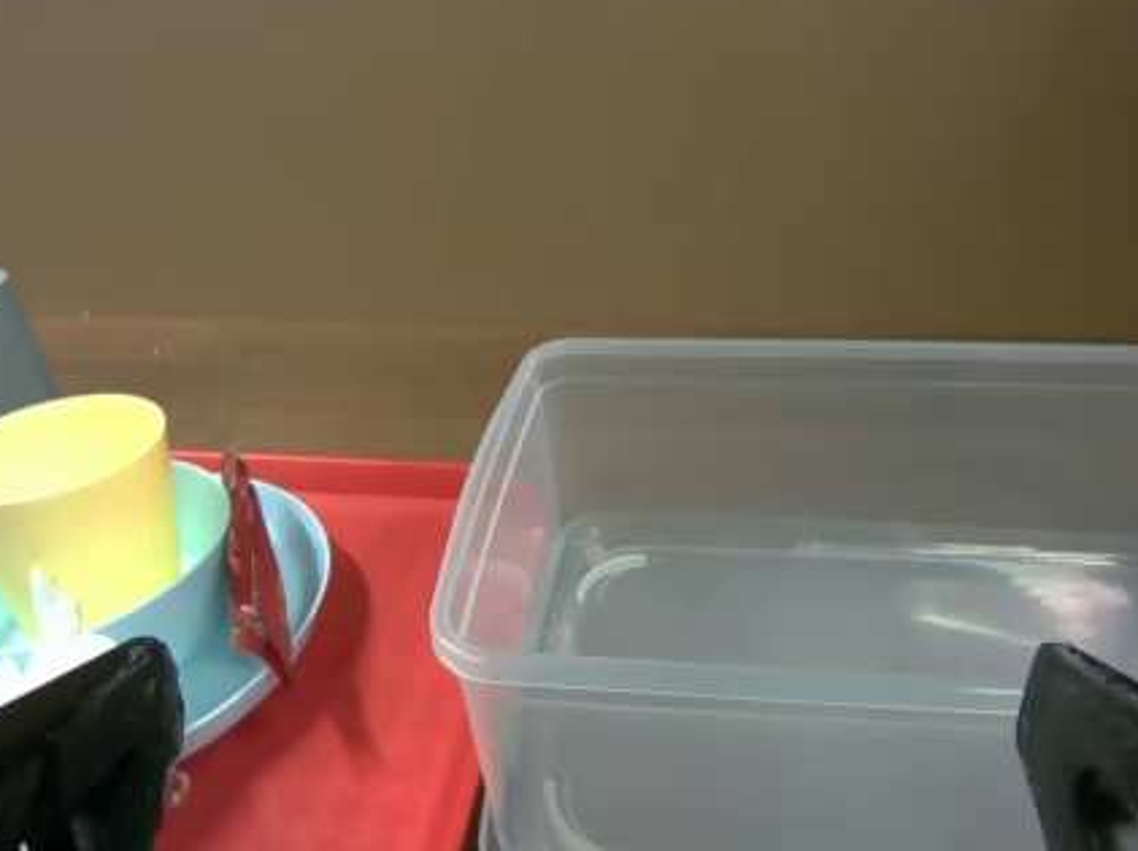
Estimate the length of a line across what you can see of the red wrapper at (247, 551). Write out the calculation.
Physical span: about 8.3 cm
Opposite edges: (229, 449), (269, 667)
Span in pixels = sqrt((269 - 229)^2 + (667 - 449)^2) = 222 px
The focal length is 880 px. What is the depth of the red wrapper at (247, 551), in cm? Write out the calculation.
Distance = focal length * physical span / span in pixels = 880 * 8.3 / 222 = 32.9 cm
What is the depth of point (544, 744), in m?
0.232
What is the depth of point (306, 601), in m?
0.339
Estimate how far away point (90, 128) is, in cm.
59.1
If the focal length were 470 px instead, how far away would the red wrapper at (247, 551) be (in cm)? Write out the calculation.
Distance = focal length * physical span / span in pixels = 470 * 8.3 / 222 = 17.6 cm
